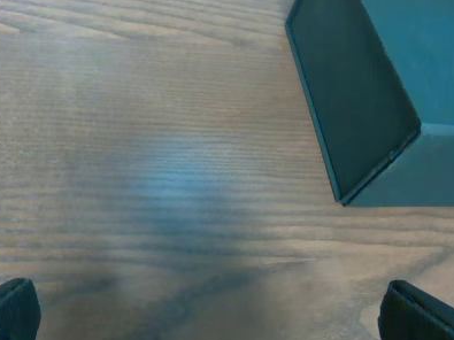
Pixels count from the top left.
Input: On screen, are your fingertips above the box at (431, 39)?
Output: No.
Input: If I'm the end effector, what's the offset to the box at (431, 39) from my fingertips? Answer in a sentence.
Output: Travel 13.0 centimeters to the right, 4.5 centimeters up and 15.3 centimeters forward.
